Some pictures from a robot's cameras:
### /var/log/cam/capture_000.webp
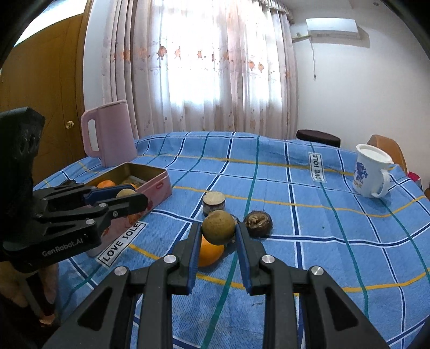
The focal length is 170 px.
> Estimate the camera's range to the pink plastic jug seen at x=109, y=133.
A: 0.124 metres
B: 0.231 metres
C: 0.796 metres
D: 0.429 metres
D: 0.429 metres
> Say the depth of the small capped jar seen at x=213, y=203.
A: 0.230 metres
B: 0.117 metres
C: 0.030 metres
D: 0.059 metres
A: 0.230 metres
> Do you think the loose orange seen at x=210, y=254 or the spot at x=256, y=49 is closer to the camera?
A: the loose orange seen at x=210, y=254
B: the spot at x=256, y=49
A: the loose orange seen at x=210, y=254
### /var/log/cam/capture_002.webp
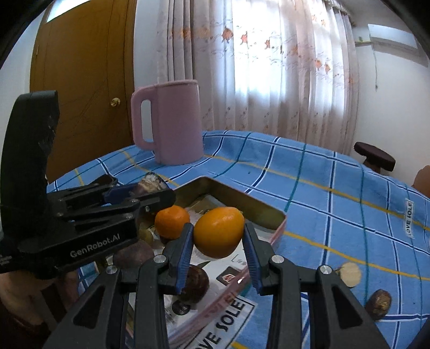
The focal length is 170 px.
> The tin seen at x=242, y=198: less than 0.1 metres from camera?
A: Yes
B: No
B: No
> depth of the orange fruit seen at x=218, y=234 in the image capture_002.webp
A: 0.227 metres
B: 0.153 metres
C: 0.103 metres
C: 0.103 metres
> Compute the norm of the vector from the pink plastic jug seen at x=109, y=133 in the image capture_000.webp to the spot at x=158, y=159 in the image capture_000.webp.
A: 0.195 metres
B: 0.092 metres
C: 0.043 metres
A: 0.195 metres
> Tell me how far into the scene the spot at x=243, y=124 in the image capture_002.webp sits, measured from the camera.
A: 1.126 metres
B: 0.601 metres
A: 1.126 metres
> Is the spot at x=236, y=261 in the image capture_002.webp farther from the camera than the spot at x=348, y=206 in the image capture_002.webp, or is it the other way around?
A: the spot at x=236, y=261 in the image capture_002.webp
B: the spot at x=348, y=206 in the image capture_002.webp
B: the spot at x=348, y=206 in the image capture_002.webp
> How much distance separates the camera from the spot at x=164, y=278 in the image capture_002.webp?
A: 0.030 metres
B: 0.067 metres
B: 0.067 metres
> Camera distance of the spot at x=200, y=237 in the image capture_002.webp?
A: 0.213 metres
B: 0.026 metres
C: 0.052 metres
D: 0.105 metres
D: 0.105 metres
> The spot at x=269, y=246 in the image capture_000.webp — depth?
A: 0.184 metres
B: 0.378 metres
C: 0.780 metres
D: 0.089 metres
A: 0.184 metres
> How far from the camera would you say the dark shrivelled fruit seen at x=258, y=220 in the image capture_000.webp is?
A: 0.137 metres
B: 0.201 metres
B: 0.201 metres
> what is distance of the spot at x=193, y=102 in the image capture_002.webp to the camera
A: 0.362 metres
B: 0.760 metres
A: 0.362 metres
